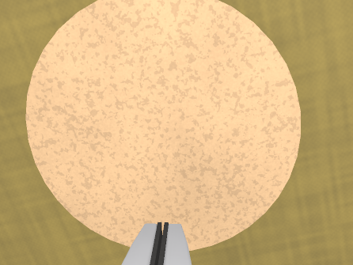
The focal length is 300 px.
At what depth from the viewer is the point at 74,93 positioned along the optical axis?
0.10m

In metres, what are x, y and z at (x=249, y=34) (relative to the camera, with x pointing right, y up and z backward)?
(0.022, 0.029, -0.089)

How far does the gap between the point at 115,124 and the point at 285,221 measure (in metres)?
0.07

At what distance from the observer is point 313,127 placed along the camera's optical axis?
99 mm

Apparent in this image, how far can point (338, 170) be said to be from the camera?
10.2 cm

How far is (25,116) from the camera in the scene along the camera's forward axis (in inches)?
4.18

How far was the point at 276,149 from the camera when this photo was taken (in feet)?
0.32

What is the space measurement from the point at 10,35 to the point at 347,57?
4.18 inches

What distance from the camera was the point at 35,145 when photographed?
0.10 metres

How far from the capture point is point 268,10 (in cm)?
9.0

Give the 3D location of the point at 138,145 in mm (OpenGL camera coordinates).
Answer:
(-12, -4, -101)

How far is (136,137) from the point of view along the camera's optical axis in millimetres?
101

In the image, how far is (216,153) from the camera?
10.0 cm

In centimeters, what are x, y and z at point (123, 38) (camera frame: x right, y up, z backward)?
(-1.6, 2.8, -9.2)
